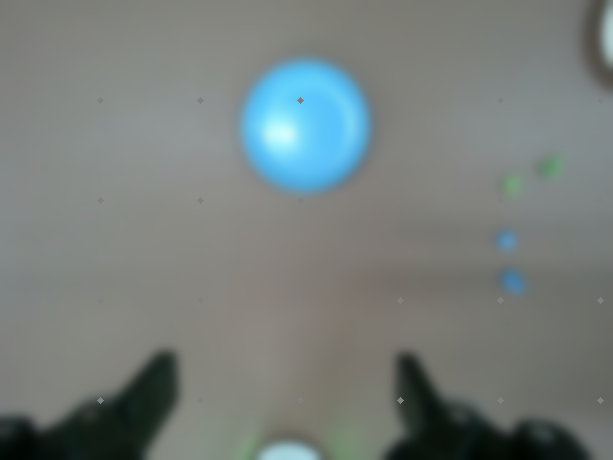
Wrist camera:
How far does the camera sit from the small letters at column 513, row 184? 0.609 m
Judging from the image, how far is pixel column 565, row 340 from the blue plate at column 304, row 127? 0.587 m
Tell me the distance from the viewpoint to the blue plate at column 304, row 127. 0.603 m
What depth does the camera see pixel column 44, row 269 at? 0.665 m
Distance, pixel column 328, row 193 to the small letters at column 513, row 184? 0.307 m
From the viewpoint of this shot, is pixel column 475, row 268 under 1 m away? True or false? true
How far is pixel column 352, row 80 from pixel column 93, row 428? 0.590 m
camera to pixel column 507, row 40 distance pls 0.574 m
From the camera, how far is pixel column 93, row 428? 0.099 m
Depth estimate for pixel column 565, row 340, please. 0.650 m
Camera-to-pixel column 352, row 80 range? 0.592 m
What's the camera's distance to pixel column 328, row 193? 0.623 m
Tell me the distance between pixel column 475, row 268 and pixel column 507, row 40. 0.367 m
